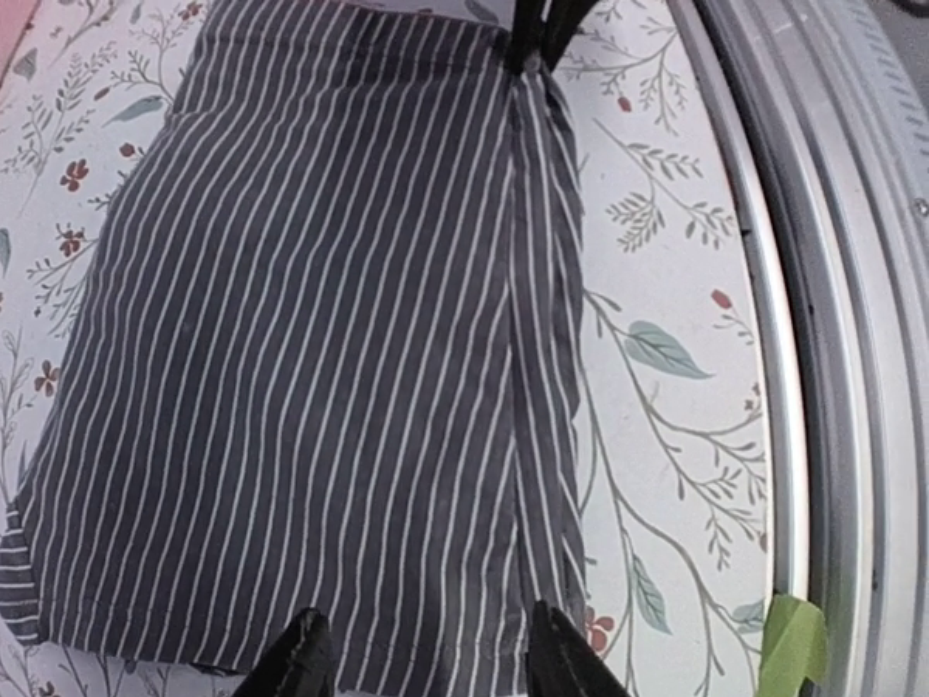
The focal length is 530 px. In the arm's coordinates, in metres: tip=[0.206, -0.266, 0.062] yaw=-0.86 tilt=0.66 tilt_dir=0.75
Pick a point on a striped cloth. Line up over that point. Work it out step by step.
Striped cloth: at (318, 395)
Going straight down, the gripper lands at: (437, 580)
Gap right in the picture ~ -0.037 m
Gap up in the picture ~ 0.055 m
Picture right, in the arm's axes = (cos(yaw), sin(yaw)) = (cos(-0.86), sin(-0.86)) = (0.652, -0.758)
Picture up, in the arm's axes = (-sin(yaw), cos(yaw)) = (0.758, 0.652)
Move = gap right * picture right + gap up * picture up = -0.037 * (0.652, -0.758) + 0.055 * (0.758, 0.652) = (0.018, 0.064) m
New position = tip + move = (0.206, -0.266) + (0.018, 0.064) = (0.224, -0.202) m
Distance to move = sqrt(0.018**2 + 0.064**2) = 0.066 m
Lined up to begin with (within 0.02 m)? 0.066 >= 0.02, so no
